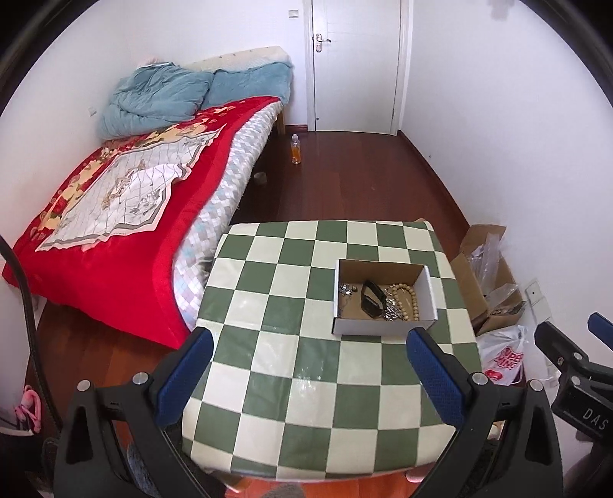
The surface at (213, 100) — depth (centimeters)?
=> 152.1
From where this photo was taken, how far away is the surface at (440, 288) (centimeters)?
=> 47.0
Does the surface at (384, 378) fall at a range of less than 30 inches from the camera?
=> Yes.
